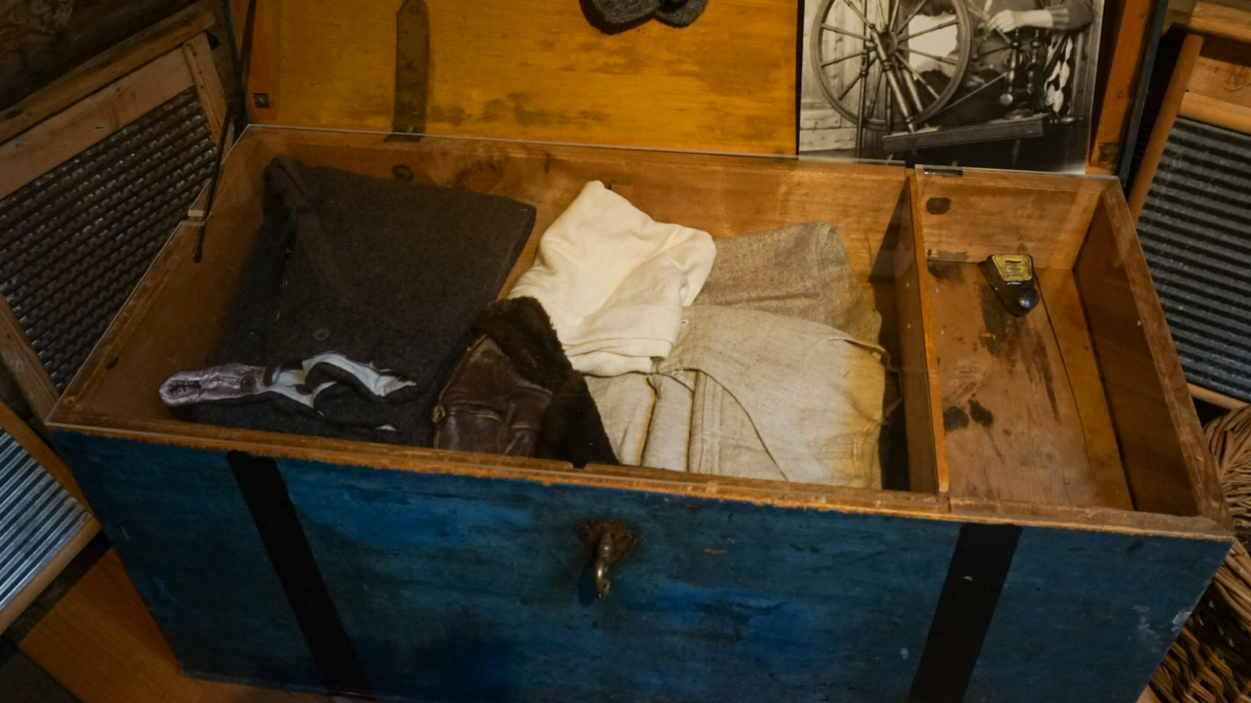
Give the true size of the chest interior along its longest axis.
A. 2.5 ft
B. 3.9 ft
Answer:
B
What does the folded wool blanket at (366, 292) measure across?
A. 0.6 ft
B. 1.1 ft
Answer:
B
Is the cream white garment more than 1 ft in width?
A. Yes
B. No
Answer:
B
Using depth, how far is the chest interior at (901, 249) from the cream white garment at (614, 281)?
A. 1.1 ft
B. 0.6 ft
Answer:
A
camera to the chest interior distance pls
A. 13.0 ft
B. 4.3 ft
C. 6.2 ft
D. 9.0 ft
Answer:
B
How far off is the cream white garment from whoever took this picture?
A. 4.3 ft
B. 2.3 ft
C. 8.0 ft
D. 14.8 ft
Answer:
A
